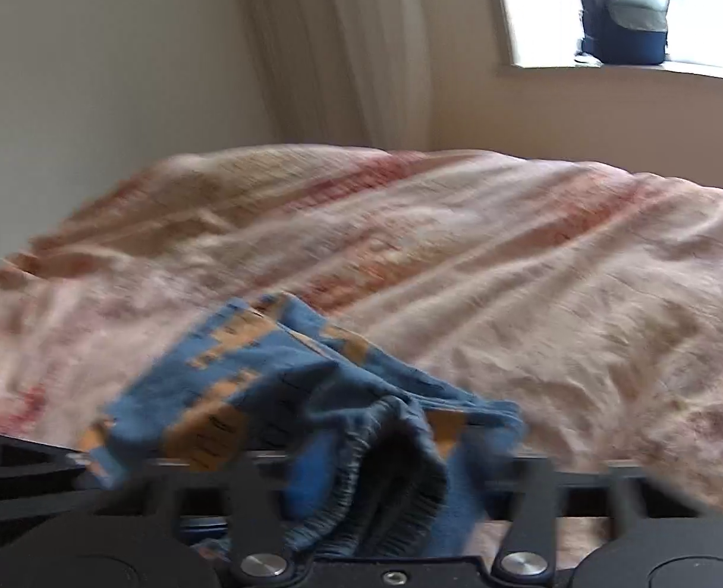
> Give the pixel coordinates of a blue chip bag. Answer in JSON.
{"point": null}
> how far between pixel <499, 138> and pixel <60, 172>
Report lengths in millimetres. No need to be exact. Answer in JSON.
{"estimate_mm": 1910}
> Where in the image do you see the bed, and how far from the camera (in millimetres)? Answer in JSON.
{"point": [568, 277], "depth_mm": 259}
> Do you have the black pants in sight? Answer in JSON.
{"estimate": false}
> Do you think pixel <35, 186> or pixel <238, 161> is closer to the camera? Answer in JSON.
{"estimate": "pixel <238, 161>"}
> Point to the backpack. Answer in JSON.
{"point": [625, 9]}
